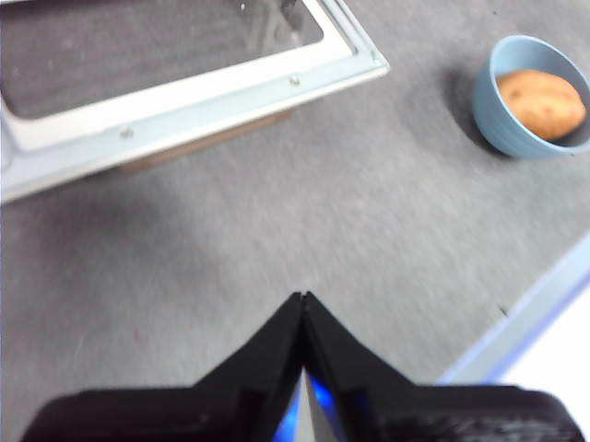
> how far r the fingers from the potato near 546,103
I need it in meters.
The gap is 0.347 m.
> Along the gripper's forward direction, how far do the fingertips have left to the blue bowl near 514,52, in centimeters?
32.6 cm more.
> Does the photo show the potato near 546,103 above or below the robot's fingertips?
The potato near 546,103 appears above the robot's fingertips in the photo.
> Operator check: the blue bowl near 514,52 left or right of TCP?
Easy: right.
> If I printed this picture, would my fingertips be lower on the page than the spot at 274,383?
No.
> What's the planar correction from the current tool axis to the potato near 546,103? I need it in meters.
It's 0.211 m to the right and 0.039 m up.
